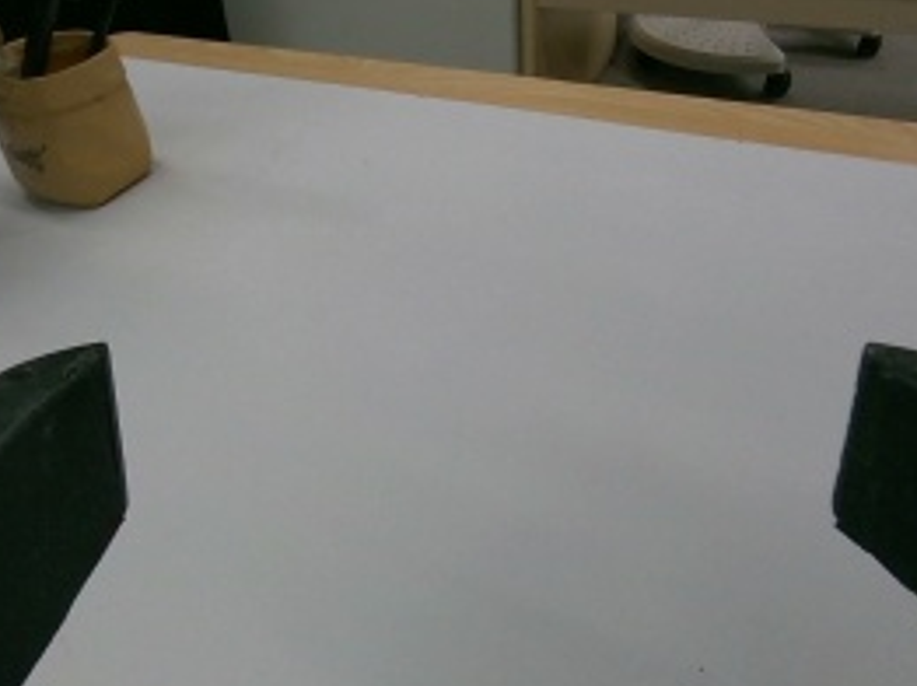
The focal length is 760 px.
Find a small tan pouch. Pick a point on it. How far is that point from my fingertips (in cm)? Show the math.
Where the fingertips would meet: at (468, 364), depth ≈ 11.2 cm
Small tan pouch: at (68, 117), depth ≈ 39.6 cm
Forward = object depth - fingertip depth = 39.6 - 11.2 = 28.4 cm
Right of the fingertips ≈ -18.6 cm
Down from the fingertips ≈ -11.3 cm
Distance = √(forward² + right² + down²) = √(28.4² + (-18.6)² + (-11.3)²) = 35.8 cm
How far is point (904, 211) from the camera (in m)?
0.347
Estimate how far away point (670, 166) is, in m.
0.400
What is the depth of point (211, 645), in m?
0.218
